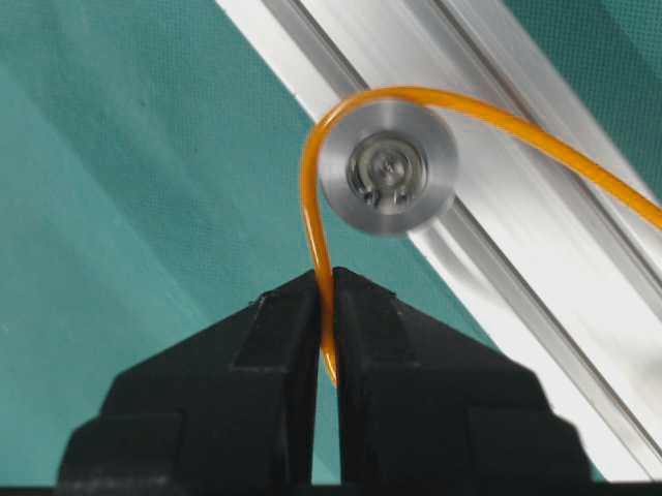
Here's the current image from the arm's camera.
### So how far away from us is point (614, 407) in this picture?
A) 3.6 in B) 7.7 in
B) 7.7 in

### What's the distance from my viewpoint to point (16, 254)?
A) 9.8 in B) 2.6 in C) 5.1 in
A) 9.8 in

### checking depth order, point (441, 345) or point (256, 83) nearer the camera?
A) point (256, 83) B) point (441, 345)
B) point (441, 345)

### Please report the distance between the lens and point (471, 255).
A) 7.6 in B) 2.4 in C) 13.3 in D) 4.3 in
A) 7.6 in

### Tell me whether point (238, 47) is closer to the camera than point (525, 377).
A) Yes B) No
B) No

